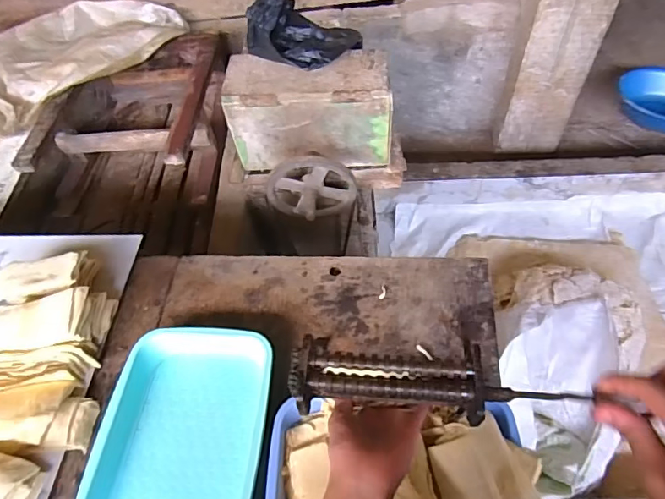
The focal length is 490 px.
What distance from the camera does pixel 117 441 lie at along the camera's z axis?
0.690 meters

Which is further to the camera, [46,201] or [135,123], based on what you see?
[135,123]

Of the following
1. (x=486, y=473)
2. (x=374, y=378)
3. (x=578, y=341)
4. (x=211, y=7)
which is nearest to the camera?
(x=374, y=378)

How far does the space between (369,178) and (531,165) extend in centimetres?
83.7

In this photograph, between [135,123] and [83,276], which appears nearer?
[83,276]

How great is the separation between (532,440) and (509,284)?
1.573 ft

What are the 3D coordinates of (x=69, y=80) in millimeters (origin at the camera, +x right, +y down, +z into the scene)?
(-745, -482, 1387)

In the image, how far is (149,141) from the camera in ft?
4.634

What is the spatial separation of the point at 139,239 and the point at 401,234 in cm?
112.1

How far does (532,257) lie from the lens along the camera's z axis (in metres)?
1.671

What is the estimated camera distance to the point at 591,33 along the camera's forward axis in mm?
1498

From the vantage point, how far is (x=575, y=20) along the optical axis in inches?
58.00

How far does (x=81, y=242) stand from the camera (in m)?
0.837

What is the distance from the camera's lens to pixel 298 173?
109.8 centimetres

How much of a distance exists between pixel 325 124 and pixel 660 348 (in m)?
1.189

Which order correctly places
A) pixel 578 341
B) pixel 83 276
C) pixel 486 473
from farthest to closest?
pixel 578 341 → pixel 83 276 → pixel 486 473

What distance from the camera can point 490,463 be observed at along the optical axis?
0.577 m

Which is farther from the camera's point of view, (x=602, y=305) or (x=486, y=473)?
(x=602, y=305)

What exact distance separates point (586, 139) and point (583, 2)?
2.269ft

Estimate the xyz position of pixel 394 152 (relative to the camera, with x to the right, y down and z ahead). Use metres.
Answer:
(0.151, -0.236, 1.165)

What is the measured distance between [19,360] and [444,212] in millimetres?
1406

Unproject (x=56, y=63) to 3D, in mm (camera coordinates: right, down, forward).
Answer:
(-816, -555, 1444)

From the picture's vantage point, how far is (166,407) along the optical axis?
0.722 meters
